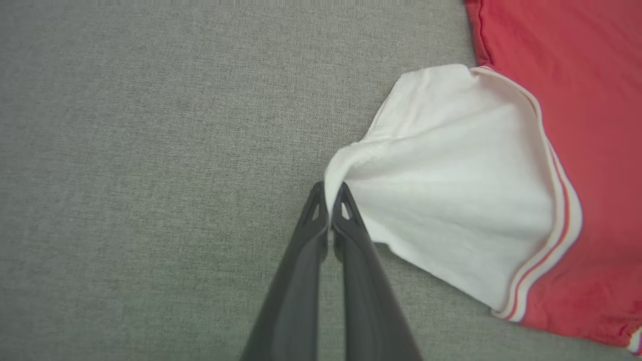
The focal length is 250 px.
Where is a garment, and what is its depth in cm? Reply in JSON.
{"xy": [451, 171], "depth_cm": 13.0}
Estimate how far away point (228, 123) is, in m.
0.137
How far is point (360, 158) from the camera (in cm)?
11.7
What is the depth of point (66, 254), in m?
0.112
